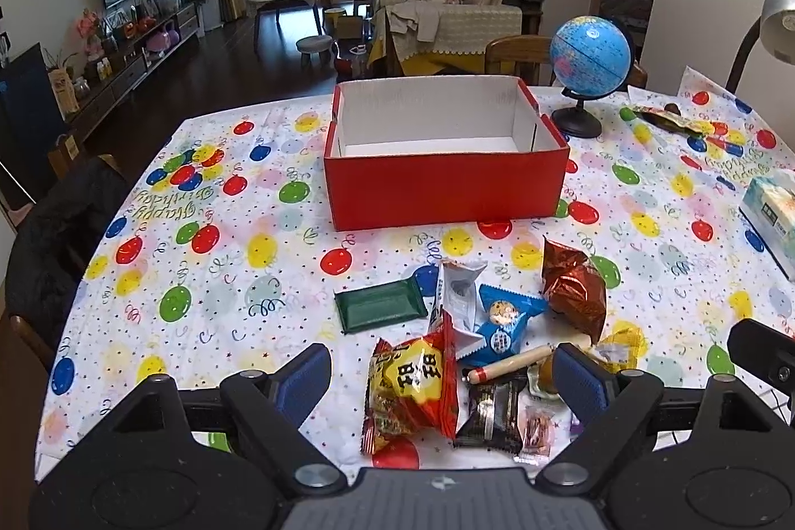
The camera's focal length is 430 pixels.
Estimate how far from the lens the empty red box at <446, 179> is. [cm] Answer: roughly 46.5 centimetres
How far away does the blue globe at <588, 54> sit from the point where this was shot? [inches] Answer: roughly 22.6 inches
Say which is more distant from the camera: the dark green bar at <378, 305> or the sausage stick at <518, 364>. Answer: the dark green bar
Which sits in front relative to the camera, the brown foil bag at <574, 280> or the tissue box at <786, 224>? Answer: the brown foil bag
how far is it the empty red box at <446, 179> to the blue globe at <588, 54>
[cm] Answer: roughly 33.0 centimetres
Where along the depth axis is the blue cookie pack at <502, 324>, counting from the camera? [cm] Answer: roughly 37.3 centimetres
